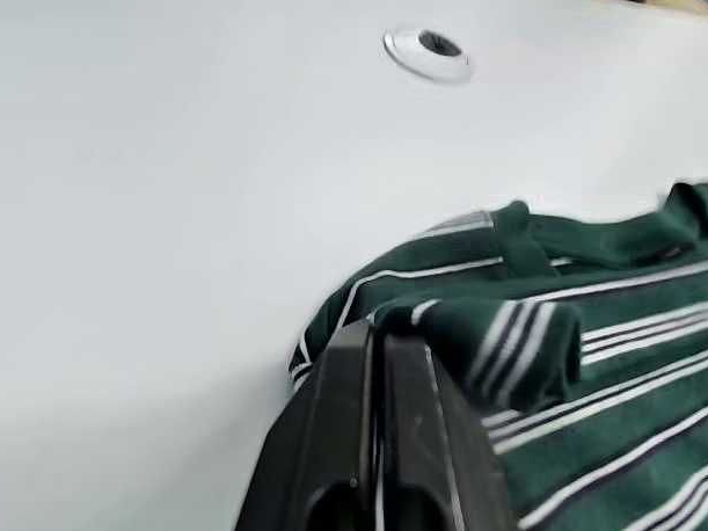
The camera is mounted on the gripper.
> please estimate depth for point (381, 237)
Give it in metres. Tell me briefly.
Looking through the camera, point (381, 237) is about 0.16 m away.
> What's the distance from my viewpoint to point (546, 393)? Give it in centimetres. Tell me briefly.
Point (546, 393) has a depth from the camera of 9 cm.
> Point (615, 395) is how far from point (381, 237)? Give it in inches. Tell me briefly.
Taking depth into account, point (381, 237) and point (615, 395) are 4 in apart.
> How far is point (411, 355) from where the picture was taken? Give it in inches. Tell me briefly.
From the viewpoint of this photo, point (411, 355) is 3 in away.
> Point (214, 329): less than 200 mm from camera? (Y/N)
Y
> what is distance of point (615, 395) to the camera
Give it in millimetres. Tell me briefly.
From the viewpoint of this photo, point (615, 395) is 125 mm away.
